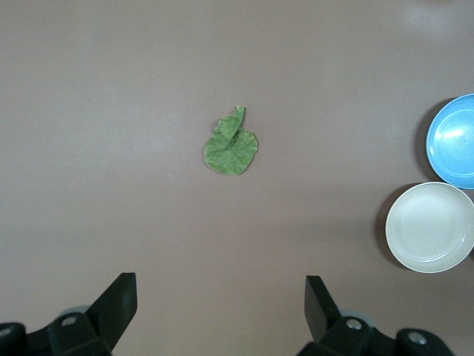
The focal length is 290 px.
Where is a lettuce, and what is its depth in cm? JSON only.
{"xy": [231, 148], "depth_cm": 61.6}
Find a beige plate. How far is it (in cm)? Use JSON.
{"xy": [429, 227], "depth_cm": 62.4}
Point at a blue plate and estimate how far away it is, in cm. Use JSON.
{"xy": [453, 141], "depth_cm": 60.7}
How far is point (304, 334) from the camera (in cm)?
65.1
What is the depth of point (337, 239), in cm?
63.4
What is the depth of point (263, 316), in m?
0.649
